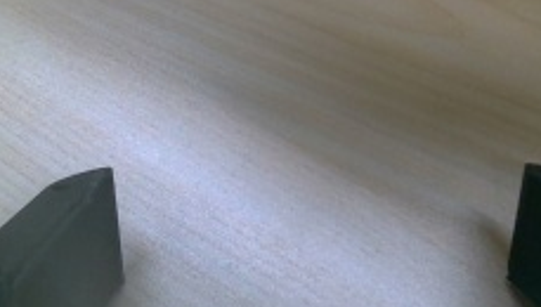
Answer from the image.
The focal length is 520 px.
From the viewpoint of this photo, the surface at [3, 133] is 119 mm away.
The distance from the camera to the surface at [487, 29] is 134 mm.
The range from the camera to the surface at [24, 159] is 115 mm.
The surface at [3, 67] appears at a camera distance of 129 mm.
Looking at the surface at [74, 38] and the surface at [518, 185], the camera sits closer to the surface at [518, 185].
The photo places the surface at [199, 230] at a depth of 107 mm.
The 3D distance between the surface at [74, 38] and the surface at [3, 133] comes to 31 mm.
